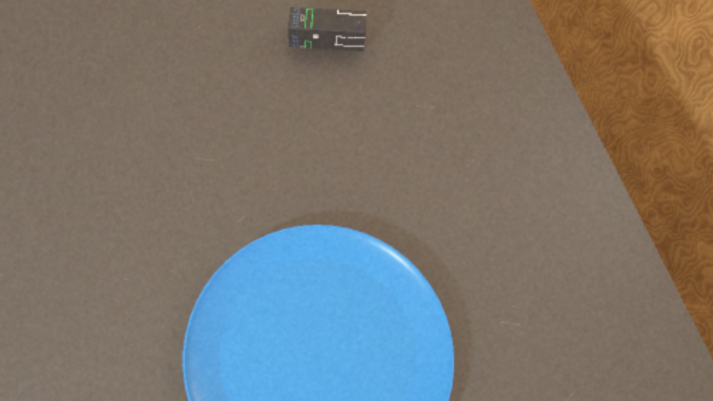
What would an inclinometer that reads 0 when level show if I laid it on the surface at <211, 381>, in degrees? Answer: 22 deg
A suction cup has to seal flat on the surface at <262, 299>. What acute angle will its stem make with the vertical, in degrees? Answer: 0 deg
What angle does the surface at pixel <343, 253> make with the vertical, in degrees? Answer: 68 deg
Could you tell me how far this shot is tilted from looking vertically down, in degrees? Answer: 25 deg
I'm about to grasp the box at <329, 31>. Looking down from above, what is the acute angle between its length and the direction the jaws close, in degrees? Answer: 4 deg
